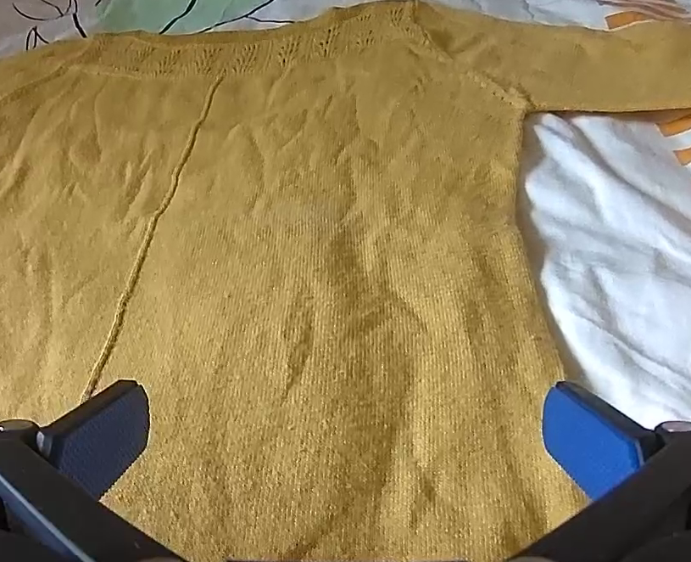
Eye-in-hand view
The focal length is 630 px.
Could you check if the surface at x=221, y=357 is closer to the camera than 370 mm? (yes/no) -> Yes.
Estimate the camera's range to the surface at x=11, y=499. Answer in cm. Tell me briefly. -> The depth of the surface at x=11, y=499 is 7.1 cm.
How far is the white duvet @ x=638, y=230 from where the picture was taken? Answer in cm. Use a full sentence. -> From where the picture was taken, the white duvet @ x=638, y=230 is about 28.8 cm away.
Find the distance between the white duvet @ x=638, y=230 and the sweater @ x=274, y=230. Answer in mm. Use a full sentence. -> The distance of the white duvet @ x=638, y=230 from the sweater @ x=274, y=230 is about 179 mm.
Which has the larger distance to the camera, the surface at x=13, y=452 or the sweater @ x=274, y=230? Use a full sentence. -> Between the surface at x=13, y=452 and the sweater @ x=274, y=230, the one lying at greater depth is the sweater @ x=274, y=230.
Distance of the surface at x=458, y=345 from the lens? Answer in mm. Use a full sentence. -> Along the camera's viewing axis, the surface at x=458, y=345 is 247 mm out.
